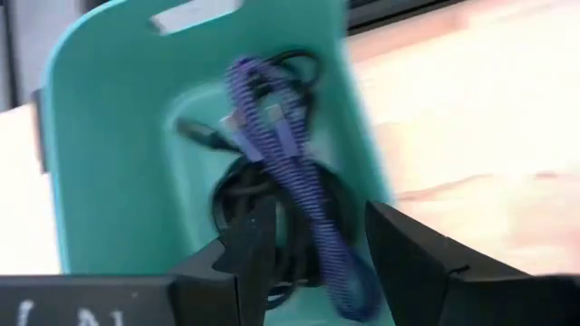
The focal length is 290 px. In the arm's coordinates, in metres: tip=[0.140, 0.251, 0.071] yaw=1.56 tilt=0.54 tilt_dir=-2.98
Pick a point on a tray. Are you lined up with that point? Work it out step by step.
Tray: pixel (109, 136)
Going straight down, the gripper lands at: (321, 218)
Offset right in the image ≈ -0.111 m
Offset up in the image ≈ 0.044 m
Image right, in the arm's axes = (cos(yaw), sin(yaw)) = (cos(1.56), sin(1.56)) = (0.011, 1.000)
Image up, in the arm's axes = (-sin(yaw), cos(yaw)) = (-1.000, 0.011)
Move = offset right × image right + offset up × image up = -0.111 × (0.011, 1.000) + 0.044 × (-1.000, 0.011) = (-0.045, -0.111) m
Target = tip + move = (0.140, 0.251) + (-0.045, -0.111) = (0.095, 0.140) m
Length of the move = √((-0.045)² + (-0.111)²) = 0.120 m
Lined up (within 0.02 m)? 0.120 ≥ 0.02, so no
